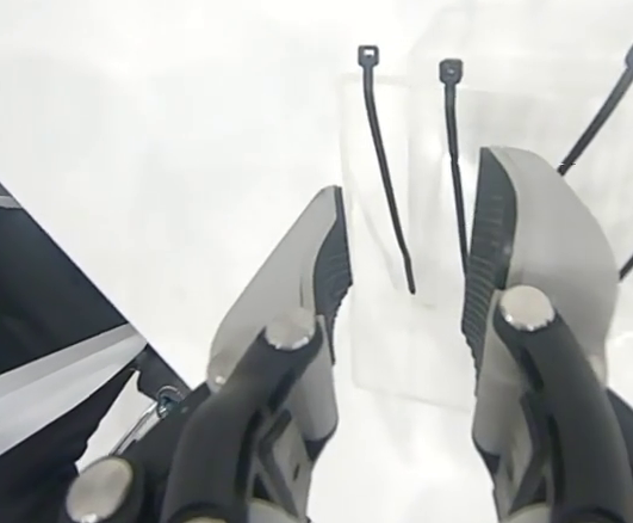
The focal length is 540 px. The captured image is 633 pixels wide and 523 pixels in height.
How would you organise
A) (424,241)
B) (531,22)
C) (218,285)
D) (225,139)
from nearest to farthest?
(531,22) < (424,241) < (225,139) < (218,285)

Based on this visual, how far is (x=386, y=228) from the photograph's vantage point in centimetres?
18.1

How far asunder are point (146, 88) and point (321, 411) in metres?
0.156

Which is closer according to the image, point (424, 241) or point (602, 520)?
point (602, 520)

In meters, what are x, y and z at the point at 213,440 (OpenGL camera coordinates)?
(-0.013, -0.023, -0.079)

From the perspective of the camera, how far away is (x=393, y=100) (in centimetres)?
15.9

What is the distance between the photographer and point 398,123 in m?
0.161

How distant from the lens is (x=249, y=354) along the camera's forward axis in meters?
0.093

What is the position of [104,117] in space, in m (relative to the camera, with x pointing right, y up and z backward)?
(-0.082, 0.059, -0.221)

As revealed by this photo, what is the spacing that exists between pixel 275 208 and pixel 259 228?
13 mm

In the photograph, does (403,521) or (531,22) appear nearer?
(531,22)

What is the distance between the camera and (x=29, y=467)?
33.63 inches

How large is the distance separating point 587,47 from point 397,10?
55mm

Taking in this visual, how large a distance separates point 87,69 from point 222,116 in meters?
0.062

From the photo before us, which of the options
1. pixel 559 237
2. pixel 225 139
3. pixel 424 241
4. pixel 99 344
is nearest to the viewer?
pixel 559 237

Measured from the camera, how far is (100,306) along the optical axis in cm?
66.5

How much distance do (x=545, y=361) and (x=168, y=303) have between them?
200mm

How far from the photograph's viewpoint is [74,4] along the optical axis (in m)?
0.202

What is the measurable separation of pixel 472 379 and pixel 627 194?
8.7 cm

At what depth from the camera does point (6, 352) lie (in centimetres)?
64.9

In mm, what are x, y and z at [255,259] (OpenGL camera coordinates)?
(-21, 3, -216)

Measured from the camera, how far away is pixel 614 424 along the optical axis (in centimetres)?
7.2

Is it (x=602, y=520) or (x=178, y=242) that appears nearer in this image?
(x=602, y=520)
